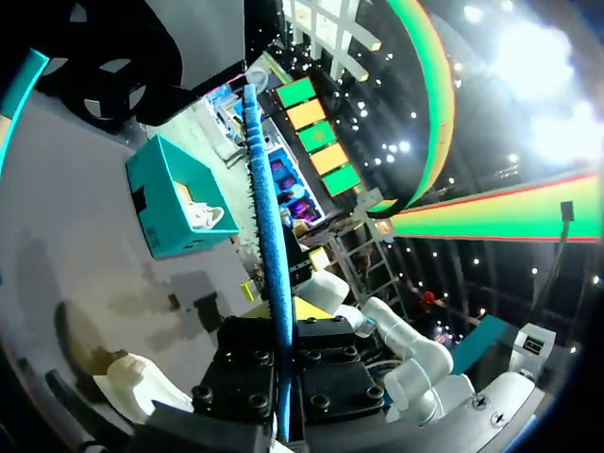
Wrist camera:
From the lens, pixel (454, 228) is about 142.6 inches away.
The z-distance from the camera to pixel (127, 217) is 13.8 inches.
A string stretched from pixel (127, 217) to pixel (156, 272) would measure 5.9 inches.
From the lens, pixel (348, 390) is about 1.6 inches away.
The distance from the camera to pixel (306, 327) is 2.7 inches.
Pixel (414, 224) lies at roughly 196.5 inches from the camera.
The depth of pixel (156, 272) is 14.9 inches.
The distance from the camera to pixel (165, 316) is 13.2 inches.
